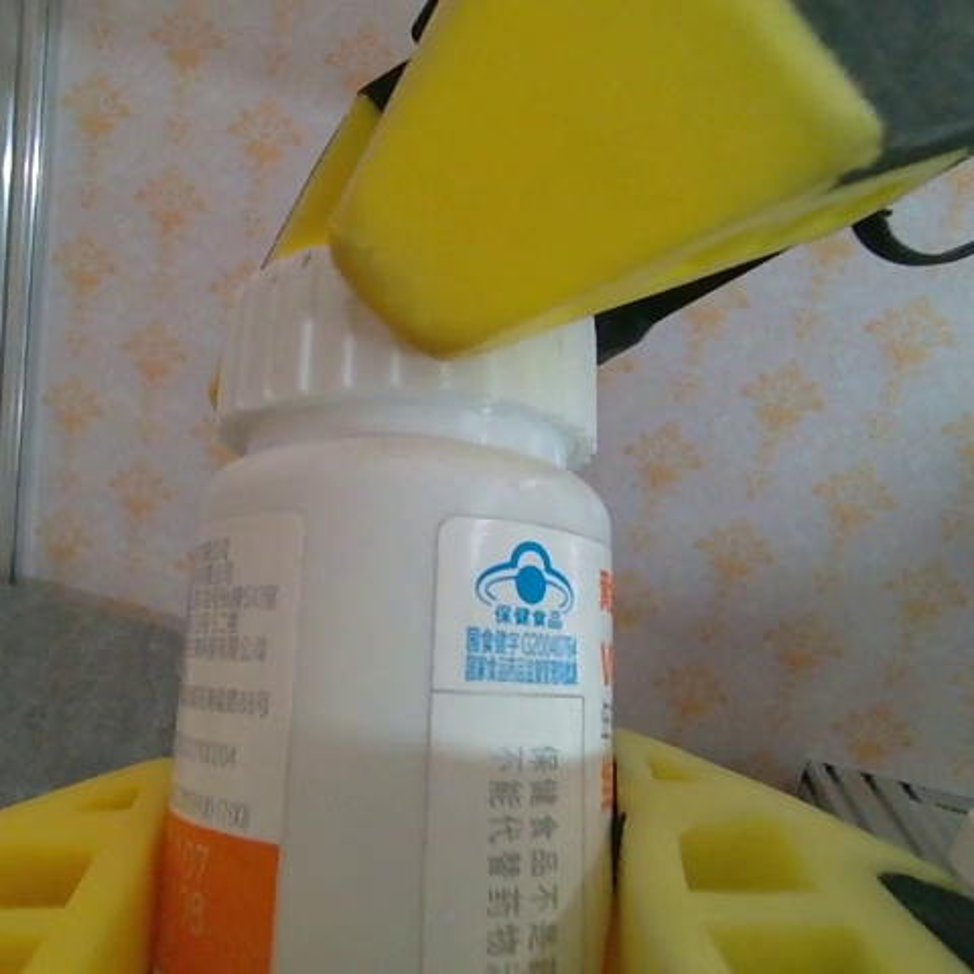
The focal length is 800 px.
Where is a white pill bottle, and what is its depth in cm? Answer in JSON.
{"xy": [390, 670], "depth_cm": 6.3}
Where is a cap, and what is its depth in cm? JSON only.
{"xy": [299, 356], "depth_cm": 7.3}
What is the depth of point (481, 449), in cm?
7.0
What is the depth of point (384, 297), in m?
0.066
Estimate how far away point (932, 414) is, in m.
0.575
